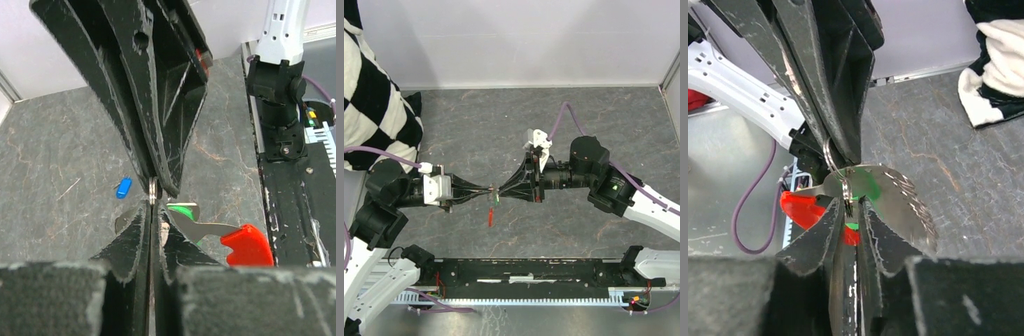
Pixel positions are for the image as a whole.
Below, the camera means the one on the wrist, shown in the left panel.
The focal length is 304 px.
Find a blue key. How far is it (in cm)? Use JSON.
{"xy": [123, 187], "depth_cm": 60.2}
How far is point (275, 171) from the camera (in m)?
0.529
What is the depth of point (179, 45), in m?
0.169
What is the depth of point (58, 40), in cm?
15.9
